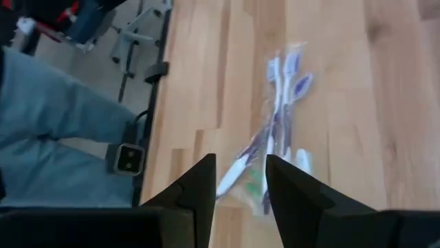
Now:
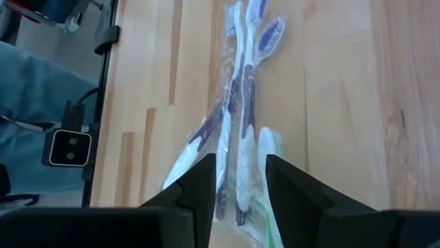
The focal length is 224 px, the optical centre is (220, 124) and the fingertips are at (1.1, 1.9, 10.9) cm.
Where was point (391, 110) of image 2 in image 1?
[387, 141]
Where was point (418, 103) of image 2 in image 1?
[404, 138]
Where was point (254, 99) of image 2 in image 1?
[290, 128]
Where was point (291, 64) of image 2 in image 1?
[317, 105]
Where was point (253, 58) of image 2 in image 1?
[289, 99]
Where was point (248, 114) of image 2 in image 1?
[287, 139]
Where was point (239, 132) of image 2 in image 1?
[281, 151]
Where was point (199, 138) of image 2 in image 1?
[247, 155]
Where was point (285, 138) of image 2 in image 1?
[314, 158]
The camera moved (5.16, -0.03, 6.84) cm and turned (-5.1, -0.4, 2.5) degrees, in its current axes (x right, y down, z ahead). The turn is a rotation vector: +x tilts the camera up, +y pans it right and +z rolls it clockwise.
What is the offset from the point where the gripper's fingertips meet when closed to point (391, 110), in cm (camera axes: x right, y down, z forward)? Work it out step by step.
Match in image 1: (387, 141)
Lens distortion: small
Corrected for the turn = (387, 141) rotated by (5.1, 0.4, -2.5) degrees = (389, 114)
Disparity in y = 114 - 110 = 4 px, too small to triangulate
Estimated depth ≈ 13.3 cm
Right of the camera ≈ 10.3 cm
Down from the camera ≈ -0.8 cm
From the fingertips = (right, down, depth) - fingertips = (10.3, -0.8, 13.3) - (1.1, 1.9, 10.9) = (9.2, -2.7, 2.4) cm
Would closing now pinch that exact spot? no
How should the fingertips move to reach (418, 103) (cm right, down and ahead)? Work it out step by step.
Match in image 1: (404, 138)
Lens distortion: small, but the shift is too small to rely on once the turn is undone
Estimated depth ≈ 12.6 cm
Right of the camera ≈ 11.3 cm
Down from the camera ≈ -1.2 cm
From the fingertips = (right, down, depth) - fingertips = (11.3, -1.2, 12.6) - (1.1, 1.9, 10.9) = (10.2, -3.1, 1.7) cm
Would closing now pinch that exact spot? no
